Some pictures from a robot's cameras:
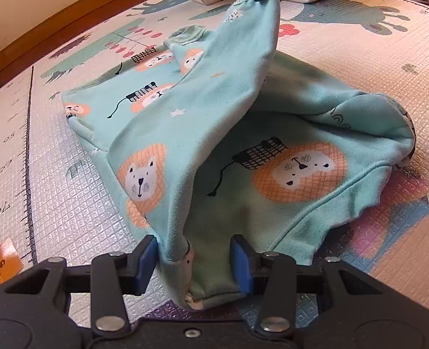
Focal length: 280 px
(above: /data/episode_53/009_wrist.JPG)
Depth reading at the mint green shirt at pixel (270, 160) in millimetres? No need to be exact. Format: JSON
{"value_mm": 206}
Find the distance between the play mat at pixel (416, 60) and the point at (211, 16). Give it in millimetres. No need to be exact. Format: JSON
{"value_mm": 393}
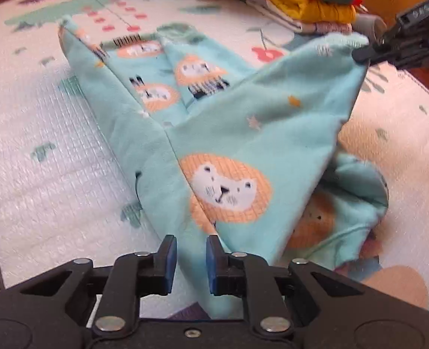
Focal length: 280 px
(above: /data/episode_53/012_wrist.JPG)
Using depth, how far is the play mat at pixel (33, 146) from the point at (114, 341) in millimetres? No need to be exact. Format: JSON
{"value_mm": 247}
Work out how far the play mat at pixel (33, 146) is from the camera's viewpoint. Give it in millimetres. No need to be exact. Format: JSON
{"value_mm": 232}
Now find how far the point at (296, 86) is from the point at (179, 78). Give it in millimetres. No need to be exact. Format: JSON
{"value_mm": 124}
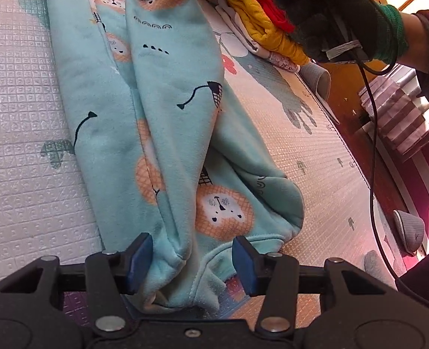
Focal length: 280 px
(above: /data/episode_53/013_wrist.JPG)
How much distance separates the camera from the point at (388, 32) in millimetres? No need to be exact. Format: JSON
{"value_mm": 229}
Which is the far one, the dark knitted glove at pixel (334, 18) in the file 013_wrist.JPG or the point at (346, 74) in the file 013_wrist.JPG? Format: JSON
{"value": "point at (346, 74) in the file 013_wrist.JPG"}
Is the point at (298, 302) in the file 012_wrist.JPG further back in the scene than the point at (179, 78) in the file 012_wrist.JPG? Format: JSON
{"value": false}
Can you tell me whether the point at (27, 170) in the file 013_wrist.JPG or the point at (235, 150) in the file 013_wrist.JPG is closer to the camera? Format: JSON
{"value": "point at (27, 170) in the file 013_wrist.JPG"}
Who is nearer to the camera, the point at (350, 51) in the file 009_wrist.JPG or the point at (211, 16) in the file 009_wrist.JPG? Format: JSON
{"value": "point at (350, 51) in the file 009_wrist.JPG"}
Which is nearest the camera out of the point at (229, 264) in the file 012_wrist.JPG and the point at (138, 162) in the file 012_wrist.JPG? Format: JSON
{"value": "point at (229, 264) in the file 012_wrist.JPG"}
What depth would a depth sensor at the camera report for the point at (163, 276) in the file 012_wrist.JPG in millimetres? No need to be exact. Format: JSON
{"value_mm": 93}
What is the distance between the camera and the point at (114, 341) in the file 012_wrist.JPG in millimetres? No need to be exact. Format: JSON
{"value_mm": 51}
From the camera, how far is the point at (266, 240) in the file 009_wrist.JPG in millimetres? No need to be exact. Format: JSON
{"value_mm": 162}
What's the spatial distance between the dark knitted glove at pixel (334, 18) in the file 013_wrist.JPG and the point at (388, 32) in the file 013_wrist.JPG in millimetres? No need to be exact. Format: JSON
{"value_mm": 64}
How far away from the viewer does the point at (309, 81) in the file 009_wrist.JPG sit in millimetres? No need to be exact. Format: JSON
{"value_mm": 217}
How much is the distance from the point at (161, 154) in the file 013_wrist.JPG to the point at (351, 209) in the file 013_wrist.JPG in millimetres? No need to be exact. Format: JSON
{"value_mm": 395}
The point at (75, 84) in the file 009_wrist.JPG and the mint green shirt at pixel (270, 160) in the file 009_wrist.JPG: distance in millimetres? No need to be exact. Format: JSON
{"value_mm": 414}
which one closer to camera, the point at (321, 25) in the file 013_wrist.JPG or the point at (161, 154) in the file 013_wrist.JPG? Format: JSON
{"value": "point at (161, 154) in the file 013_wrist.JPG"}
